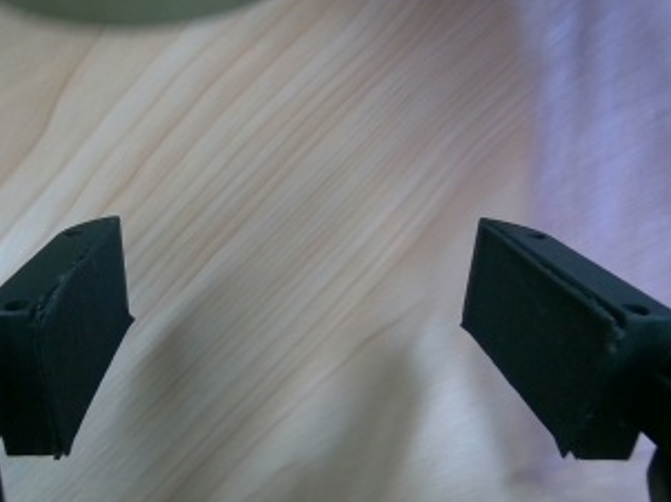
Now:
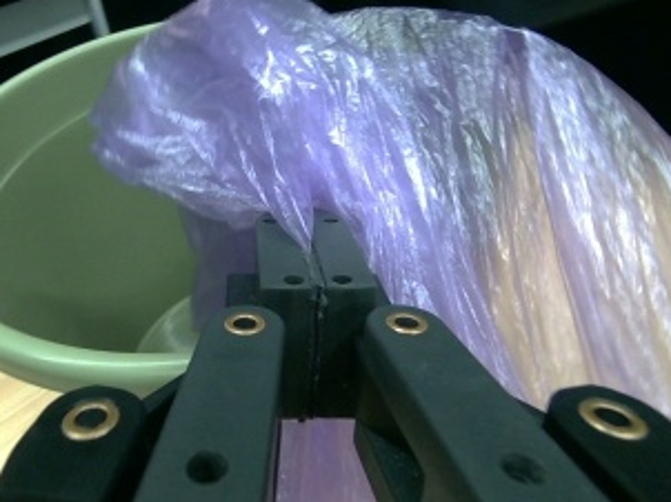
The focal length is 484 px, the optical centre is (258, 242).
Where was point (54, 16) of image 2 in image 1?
out of view
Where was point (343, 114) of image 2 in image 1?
out of view
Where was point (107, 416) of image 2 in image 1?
on the gripper
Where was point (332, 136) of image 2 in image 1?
out of view
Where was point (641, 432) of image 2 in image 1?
on the gripper
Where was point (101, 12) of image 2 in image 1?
out of view
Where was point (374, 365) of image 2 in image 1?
on the gripper
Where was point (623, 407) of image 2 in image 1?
on the gripper
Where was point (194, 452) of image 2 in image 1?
on the gripper
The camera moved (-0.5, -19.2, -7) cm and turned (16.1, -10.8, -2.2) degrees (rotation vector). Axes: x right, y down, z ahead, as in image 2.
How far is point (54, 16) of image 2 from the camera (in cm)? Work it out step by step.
Same point in image 1: out of view, so can't triangulate
Depth by eye ≈ 178.7 cm
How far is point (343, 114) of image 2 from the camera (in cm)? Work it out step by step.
Same point in image 1: out of view, so can't triangulate
Depth by eye ≈ 12.2 cm
